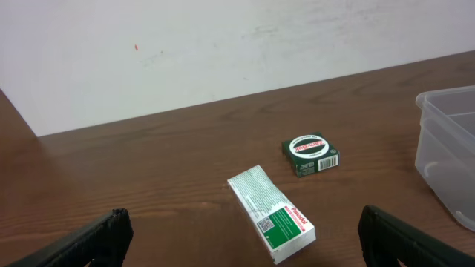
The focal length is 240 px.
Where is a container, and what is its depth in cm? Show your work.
Pixel: (446, 147)
Endpoints: (445, 90), (445, 205)
Span in the image = 205 - 90 = 115 px
Actual span ≈ 12.4 cm
Depth = focal length × actual span / span in the image = 240 × 12.4 / 115 = 25.9 cm
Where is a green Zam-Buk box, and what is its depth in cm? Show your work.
Pixel: (312, 155)
Endpoints: (289, 160), (332, 146)
Span in the image = √((332 - 289)² + (160 - 146)²) = 45 px
Actual span ≈ 6.4 cm
Depth = focal length × actual span / span in the image = 240 × 6.4 / 45 = 34.1 cm
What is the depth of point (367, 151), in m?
0.35
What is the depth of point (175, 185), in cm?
37.6
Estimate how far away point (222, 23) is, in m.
0.52
